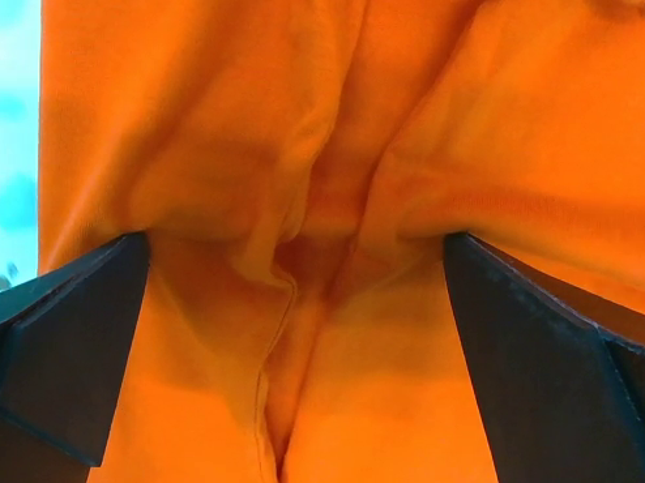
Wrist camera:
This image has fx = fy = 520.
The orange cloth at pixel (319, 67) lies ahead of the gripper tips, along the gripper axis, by 0.018 meters.
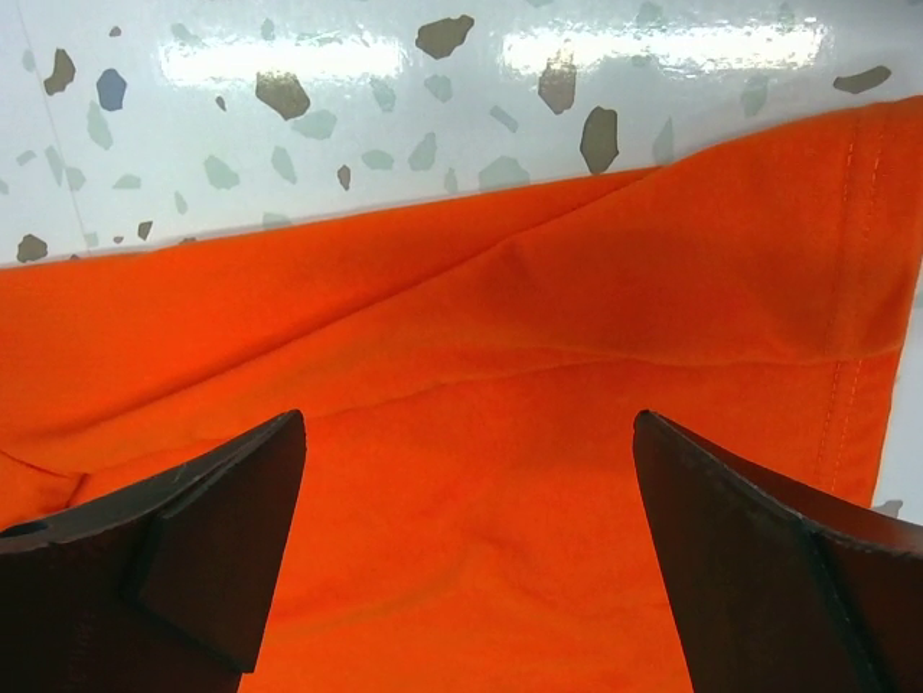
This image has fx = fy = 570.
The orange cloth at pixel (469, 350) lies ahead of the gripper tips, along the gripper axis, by 0.058 meters.
